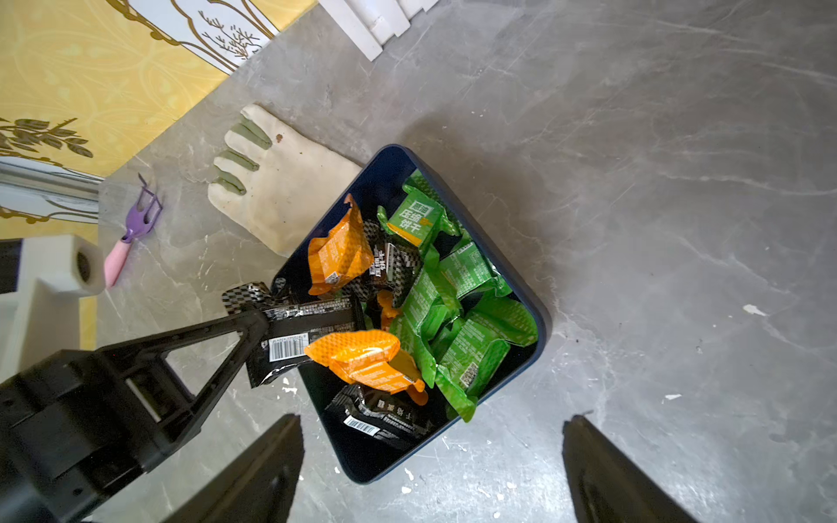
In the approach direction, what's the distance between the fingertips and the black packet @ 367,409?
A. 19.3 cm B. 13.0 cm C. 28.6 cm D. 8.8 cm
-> D
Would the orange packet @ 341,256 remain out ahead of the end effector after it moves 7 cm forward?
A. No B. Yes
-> B
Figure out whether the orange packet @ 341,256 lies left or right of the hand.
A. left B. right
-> A
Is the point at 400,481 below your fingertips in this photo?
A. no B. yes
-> B
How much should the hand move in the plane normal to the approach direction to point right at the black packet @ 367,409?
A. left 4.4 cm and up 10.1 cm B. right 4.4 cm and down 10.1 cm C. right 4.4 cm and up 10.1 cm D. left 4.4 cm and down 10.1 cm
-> D
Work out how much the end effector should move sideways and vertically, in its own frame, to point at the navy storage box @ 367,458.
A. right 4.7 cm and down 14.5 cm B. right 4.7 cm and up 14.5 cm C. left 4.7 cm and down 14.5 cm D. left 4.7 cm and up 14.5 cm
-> C
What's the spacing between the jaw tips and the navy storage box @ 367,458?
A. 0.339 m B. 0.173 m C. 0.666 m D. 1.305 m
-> B
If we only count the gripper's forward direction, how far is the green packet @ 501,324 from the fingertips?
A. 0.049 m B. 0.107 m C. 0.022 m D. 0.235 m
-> B
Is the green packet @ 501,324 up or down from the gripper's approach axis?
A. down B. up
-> A
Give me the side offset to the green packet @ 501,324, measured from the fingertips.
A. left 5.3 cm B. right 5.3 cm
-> B
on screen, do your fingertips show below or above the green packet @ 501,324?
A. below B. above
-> A
